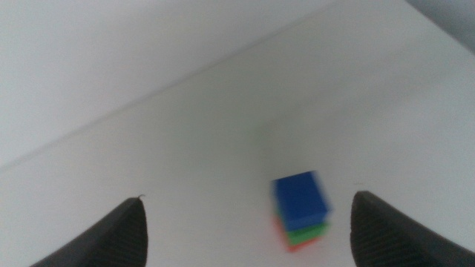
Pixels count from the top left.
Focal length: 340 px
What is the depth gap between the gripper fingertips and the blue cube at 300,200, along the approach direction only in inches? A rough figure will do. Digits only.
9
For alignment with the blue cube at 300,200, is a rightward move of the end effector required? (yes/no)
Yes
